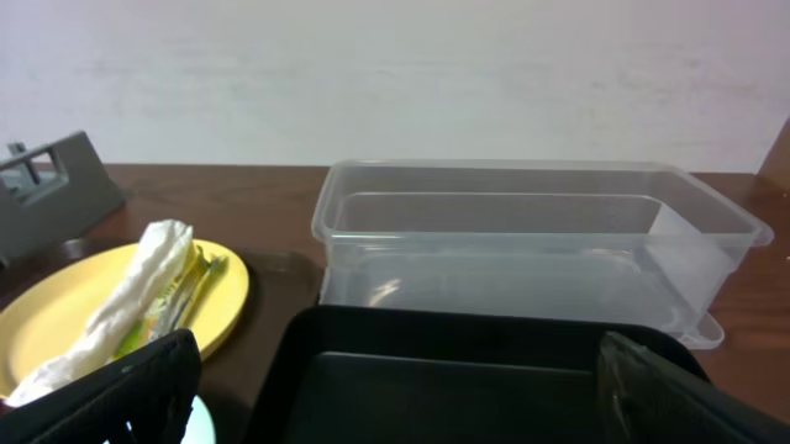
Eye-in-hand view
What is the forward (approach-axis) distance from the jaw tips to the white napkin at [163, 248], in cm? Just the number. 24.4
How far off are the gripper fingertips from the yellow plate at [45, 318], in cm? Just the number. 37.1
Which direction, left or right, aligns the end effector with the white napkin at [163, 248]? left
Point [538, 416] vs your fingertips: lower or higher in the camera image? lower
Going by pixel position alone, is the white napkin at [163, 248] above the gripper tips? yes
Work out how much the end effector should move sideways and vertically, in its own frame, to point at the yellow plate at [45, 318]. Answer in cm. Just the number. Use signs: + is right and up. [-28.7, -13.9]
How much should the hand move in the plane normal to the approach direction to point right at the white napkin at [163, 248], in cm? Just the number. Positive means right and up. [-20.8, -10.2]
